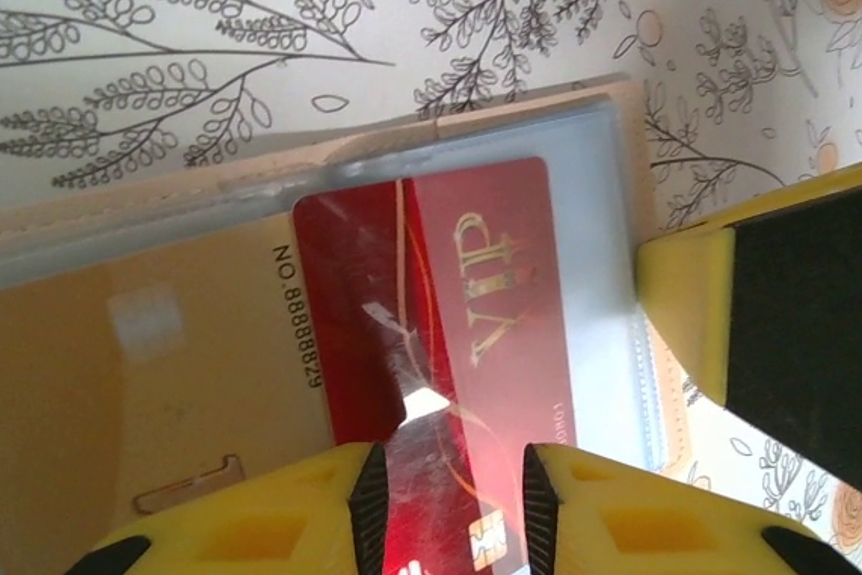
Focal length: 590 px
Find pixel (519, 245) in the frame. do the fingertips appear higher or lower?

Lower.

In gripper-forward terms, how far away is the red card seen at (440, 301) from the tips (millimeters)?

Roughly 25 millimeters.

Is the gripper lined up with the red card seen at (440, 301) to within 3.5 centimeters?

Yes.

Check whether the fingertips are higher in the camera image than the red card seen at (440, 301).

No.

